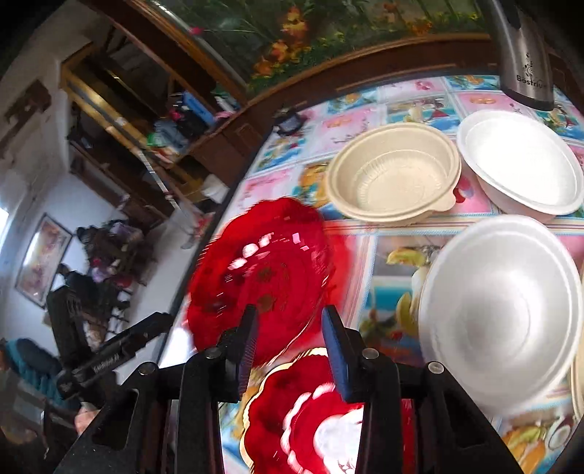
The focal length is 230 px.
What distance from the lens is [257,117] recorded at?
1259 mm

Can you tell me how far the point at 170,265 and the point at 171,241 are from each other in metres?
0.56

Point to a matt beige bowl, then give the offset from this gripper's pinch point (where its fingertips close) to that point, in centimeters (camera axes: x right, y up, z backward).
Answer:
[392, 175], offset (12.8, 13.1, -11.5)

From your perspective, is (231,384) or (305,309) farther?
(305,309)

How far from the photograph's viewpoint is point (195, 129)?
1394 millimetres

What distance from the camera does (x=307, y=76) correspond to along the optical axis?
2.998 ft

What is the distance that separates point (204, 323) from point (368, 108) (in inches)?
18.28

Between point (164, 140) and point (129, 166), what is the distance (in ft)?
7.17

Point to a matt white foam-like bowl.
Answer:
(500,310)

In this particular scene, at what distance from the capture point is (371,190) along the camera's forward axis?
25.2cm

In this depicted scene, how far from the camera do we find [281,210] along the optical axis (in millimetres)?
255

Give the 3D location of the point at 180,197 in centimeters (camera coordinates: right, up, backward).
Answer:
(-109.9, 55.8, -206.2)

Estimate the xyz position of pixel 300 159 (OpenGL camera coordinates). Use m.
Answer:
(0.022, 0.169, -0.384)

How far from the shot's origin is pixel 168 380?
0.207 feet

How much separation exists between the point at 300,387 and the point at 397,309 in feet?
0.36

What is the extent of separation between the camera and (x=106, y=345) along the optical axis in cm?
14.6

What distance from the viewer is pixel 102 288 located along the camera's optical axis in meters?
2.46

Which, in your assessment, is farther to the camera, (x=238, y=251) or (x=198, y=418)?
(x=238, y=251)

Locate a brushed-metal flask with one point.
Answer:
(526,55)

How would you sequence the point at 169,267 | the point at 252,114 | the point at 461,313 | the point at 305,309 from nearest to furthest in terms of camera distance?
the point at 461,313 < the point at 305,309 < the point at 252,114 < the point at 169,267
